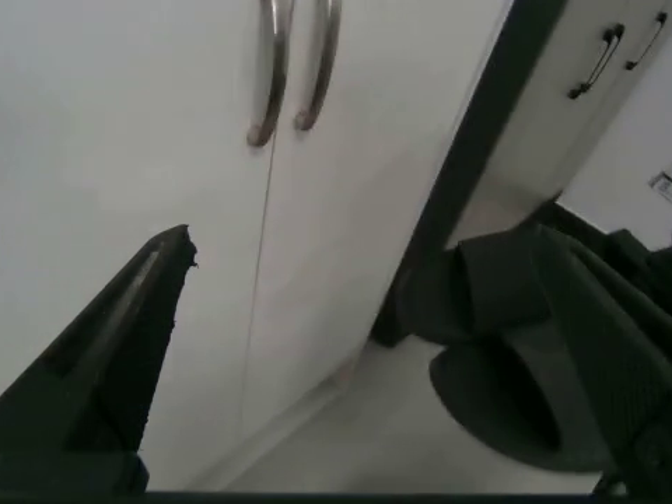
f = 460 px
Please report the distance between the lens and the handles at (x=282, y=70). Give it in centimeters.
22.1 centimeters
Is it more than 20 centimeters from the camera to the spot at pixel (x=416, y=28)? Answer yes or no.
Yes
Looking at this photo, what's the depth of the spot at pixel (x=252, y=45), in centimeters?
20.9 centimeters
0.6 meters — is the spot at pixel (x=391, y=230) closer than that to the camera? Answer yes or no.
Yes
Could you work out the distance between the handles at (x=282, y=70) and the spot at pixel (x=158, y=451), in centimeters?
26.1 centimeters
